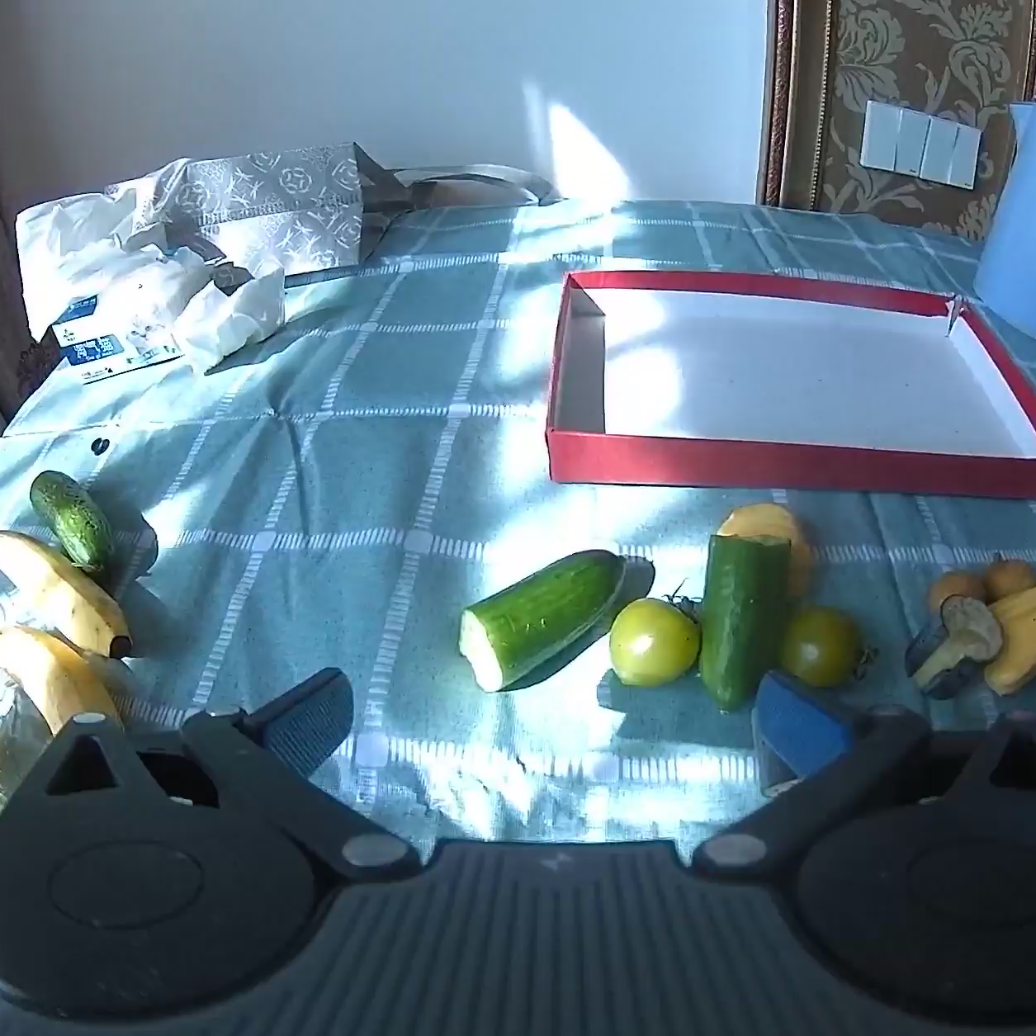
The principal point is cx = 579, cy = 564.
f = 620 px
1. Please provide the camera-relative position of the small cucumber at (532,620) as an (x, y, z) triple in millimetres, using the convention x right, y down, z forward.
(-9, 36, 231)
